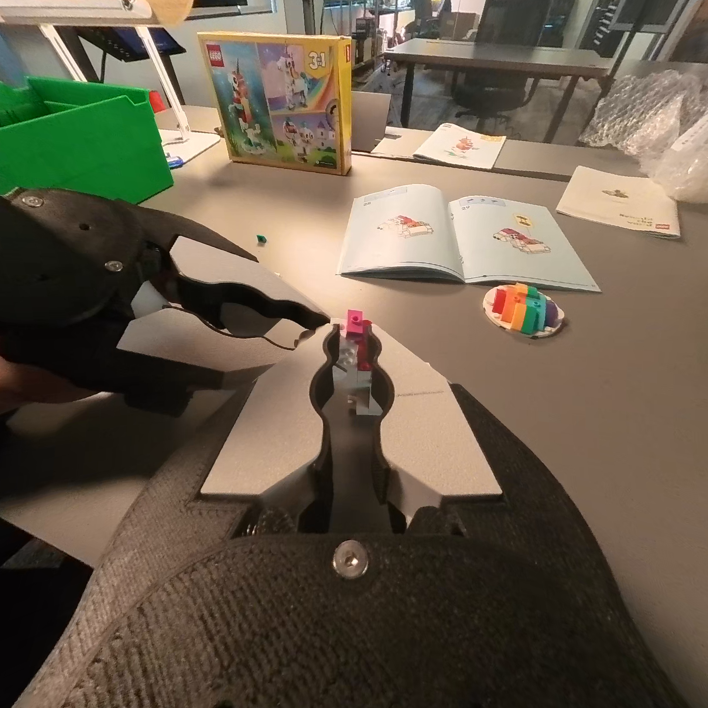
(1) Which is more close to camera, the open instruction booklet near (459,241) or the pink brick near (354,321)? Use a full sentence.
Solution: Measured from the camera, the closer of the open instruction booklet near (459,241) and the pink brick near (354,321) is the pink brick.
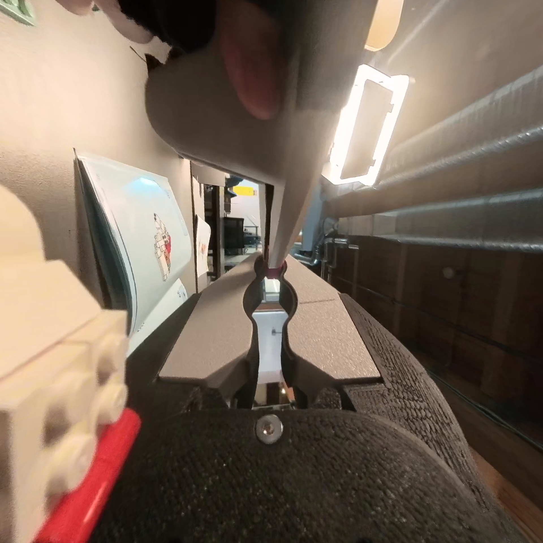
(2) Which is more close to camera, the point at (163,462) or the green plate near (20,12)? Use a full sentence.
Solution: Measured from the camera, the closer of the point at (163,462) and the green plate near (20,12) is the point at (163,462).
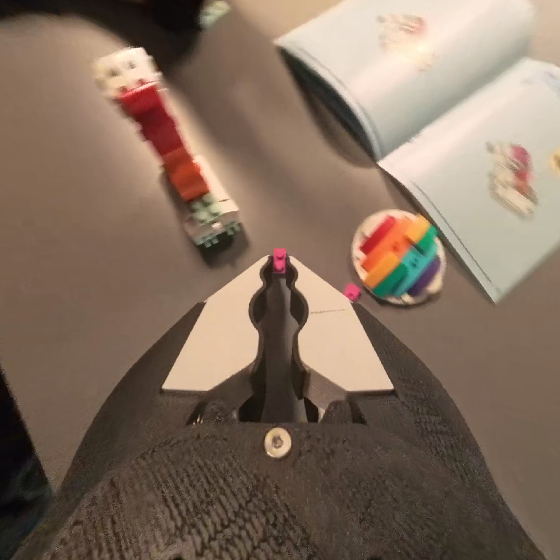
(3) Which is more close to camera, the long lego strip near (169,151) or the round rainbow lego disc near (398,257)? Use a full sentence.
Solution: Measured from the camera, the closer of the long lego strip near (169,151) and the round rainbow lego disc near (398,257) is the long lego strip.
